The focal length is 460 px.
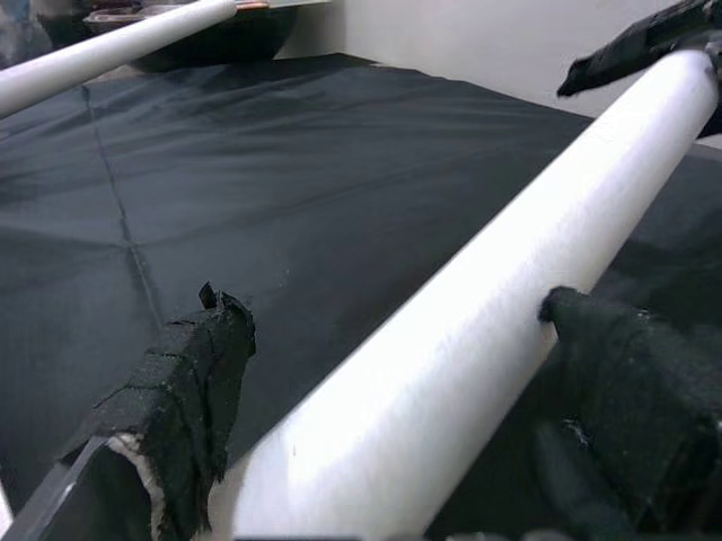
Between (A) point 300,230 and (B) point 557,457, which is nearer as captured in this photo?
(B) point 557,457

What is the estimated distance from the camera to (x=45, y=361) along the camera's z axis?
217 millimetres

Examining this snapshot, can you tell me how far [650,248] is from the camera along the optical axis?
0.291 meters

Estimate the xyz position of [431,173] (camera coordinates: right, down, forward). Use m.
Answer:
(0.057, -0.083, 0.395)

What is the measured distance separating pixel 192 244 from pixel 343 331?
0.438ft

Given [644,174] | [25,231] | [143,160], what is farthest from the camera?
[143,160]

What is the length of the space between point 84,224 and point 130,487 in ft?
1.038

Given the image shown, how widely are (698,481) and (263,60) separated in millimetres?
804

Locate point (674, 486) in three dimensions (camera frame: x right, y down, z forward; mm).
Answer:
(44, 31, 65)

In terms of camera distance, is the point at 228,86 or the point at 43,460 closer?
the point at 43,460

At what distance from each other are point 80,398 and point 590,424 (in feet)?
0.673

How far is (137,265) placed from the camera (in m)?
0.283

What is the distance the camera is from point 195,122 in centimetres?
49.6

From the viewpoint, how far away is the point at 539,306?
11.6 cm

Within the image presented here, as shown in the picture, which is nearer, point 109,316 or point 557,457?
point 557,457

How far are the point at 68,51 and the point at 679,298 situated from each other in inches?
17.37

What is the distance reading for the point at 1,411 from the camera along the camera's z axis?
194mm

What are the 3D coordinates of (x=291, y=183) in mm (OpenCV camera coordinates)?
(-60, -71, 378)

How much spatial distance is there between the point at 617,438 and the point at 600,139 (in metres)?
0.121

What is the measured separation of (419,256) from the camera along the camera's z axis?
290 millimetres

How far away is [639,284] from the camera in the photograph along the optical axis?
0.261 m

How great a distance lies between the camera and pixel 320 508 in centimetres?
8.1

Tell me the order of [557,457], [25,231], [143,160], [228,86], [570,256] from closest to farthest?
[557,457] → [570,256] → [25,231] → [143,160] → [228,86]
